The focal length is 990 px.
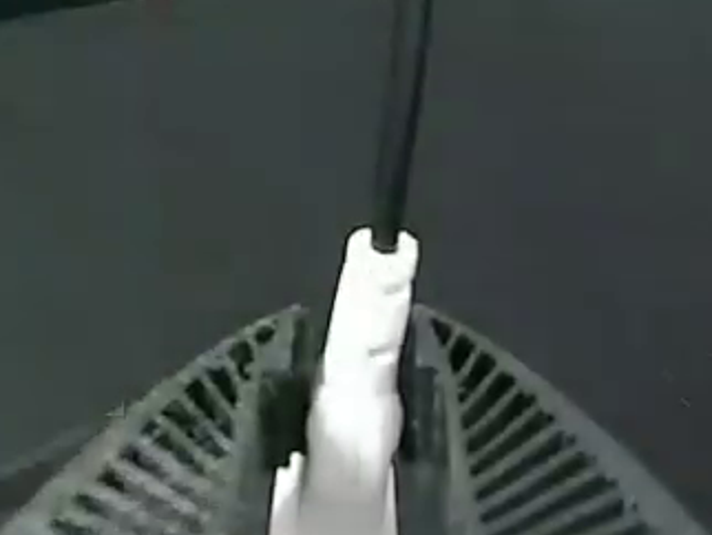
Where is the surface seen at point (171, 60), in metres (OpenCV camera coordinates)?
(-0.066, -0.074, 0.364)

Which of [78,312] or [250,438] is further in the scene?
[78,312]

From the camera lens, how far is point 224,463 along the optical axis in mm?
107

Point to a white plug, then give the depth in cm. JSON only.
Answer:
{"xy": [337, 478], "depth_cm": 12.8}

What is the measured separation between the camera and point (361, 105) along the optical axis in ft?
1.08

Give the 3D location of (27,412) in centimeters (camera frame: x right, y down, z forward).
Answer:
(-8.6, 3.8, 28.0)

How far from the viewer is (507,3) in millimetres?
348

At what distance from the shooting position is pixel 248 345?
0.13 m

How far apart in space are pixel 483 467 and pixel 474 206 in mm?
192

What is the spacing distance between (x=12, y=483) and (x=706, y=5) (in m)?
0.26

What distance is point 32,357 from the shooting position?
0.29 meters

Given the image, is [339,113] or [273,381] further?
[339,113]

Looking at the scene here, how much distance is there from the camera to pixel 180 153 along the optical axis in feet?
1.09

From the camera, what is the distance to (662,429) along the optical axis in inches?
9.28

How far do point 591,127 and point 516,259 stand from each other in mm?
56

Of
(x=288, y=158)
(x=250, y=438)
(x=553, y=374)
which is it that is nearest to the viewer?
(x=250, y=438)

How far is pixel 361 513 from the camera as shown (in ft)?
0.43

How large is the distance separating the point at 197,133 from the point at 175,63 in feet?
0.13
